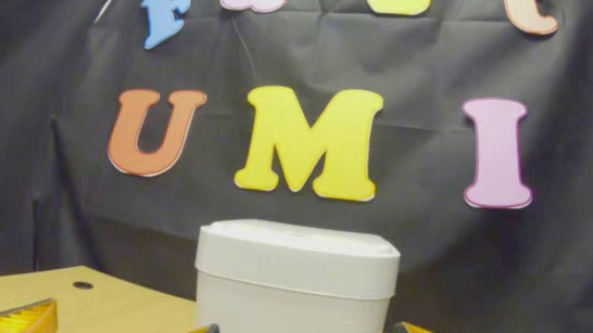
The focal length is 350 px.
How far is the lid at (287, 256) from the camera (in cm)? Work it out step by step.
Physical size ≈ 18.2 cm
Opposite edges: (198, 245), (396, 271)
Apparent size = √((396 − 198)² + (271 − 245)²) = 200 px
Distance from the camera = focal length × physical size ÷ apparent size = 350 × 18.2 ÷ 200 = 31.9 cm
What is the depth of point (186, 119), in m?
0.91
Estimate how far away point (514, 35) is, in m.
0.76
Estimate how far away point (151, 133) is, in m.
0.92
